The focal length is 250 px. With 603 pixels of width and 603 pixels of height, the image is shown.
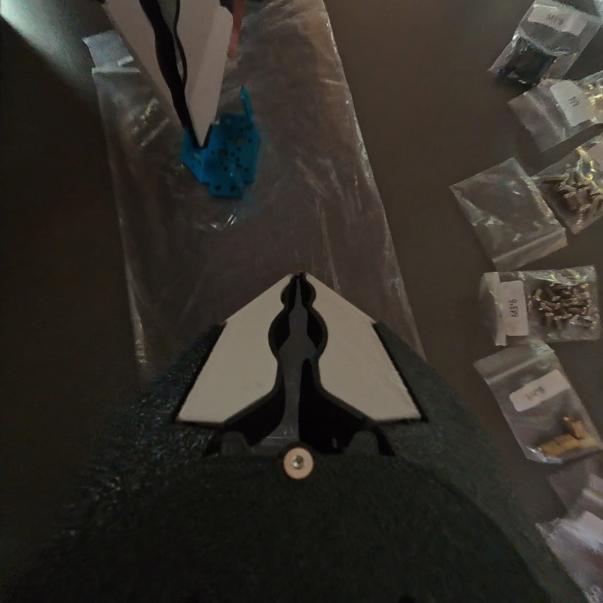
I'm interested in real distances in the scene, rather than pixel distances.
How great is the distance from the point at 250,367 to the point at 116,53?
0.274m

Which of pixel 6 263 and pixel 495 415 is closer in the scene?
pixel 495 415

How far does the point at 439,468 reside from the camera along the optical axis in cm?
5.4

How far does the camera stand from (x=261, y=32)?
183 mm

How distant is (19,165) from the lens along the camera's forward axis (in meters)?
0.196

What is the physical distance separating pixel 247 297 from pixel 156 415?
4.04 inches

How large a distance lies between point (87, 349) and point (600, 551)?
308mm

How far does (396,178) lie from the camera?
6.26 inches

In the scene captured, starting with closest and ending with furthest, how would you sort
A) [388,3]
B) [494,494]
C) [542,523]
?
[494,494] < [542,523] < [388,3]

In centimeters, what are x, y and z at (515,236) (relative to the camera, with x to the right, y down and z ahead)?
(12.3, -3.7, 14.6)

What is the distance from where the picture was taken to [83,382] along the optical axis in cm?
16.9

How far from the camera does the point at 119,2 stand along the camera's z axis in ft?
0.393

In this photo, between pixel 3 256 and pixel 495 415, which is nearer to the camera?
pixel 495 415

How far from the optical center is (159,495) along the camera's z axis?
4.7 centimetres

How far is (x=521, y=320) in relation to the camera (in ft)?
0.458

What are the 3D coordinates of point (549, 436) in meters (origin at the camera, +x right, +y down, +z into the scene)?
(0.129, 0.070, 0.132)

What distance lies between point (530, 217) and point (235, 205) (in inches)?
7.07

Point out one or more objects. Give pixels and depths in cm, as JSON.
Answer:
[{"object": "bracket", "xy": [225, 163], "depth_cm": 16.2}]
